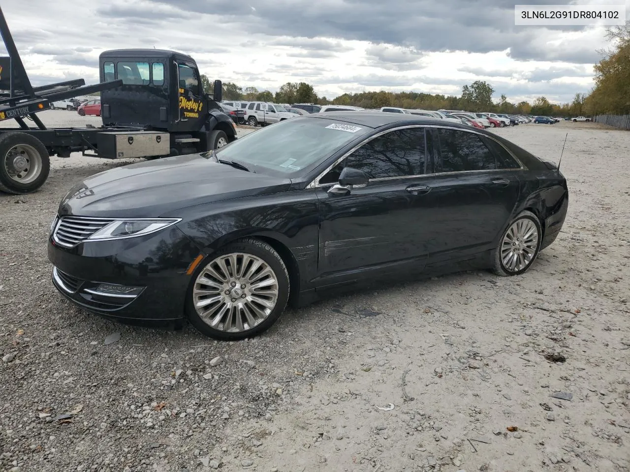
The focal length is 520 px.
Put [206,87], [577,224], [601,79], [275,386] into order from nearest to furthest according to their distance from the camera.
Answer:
[275,386]
[577,224]
[206,87]
[601,79]

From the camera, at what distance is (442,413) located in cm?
309

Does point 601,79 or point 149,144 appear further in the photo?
point 601,79

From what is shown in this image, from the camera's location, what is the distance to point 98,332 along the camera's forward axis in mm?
3775

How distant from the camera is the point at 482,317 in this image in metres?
4.47

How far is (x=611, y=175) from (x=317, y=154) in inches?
500

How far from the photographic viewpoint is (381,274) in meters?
4.44

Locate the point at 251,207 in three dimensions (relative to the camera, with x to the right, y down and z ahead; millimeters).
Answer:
(-451, -200, 3662)

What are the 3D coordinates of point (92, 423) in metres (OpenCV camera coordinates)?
(-1.21, 1.02, 2.82)

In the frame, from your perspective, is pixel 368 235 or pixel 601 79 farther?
pixel 601 79

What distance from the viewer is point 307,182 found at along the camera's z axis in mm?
3961

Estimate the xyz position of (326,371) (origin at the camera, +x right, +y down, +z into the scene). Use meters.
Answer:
(0.07, 0.91, 3.49)

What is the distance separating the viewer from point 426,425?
2977 millimetres

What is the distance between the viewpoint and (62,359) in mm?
3408

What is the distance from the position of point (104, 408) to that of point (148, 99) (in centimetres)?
992

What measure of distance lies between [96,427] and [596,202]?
980 centimetres

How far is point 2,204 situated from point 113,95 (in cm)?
465

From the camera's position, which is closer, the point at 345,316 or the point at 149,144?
the point at 345,316

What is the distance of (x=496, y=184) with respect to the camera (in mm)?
5094

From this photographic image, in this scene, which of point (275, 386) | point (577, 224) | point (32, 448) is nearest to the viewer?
point (32, 448)

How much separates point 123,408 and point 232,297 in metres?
1.04

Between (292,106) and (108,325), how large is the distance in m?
40.4

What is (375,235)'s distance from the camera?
4.28 meters
